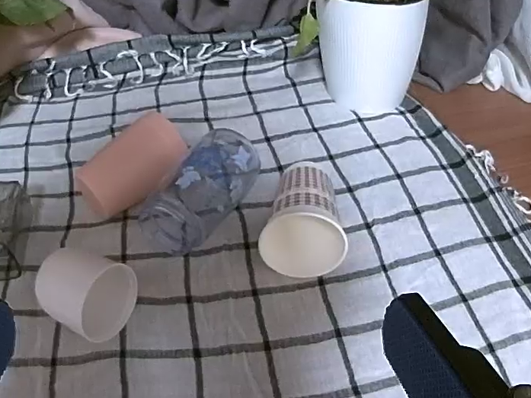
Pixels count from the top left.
the white cup located at (83,290) how wide
I need it in cm. Leave out the unit. Answer: 8.4
the paper cup located at (303,242) how wide
I need it in cm. Leave out the unit. Answer: 6.4
Figure out the length of the paper cup located at (303,242). I need it in cm. Leave out the unit. Answer: 9.7
What's the distance between the pink cup located at (138,163) and the paper cup located at (303,242) (cm)? Leave out the unit. Answer: 18.4
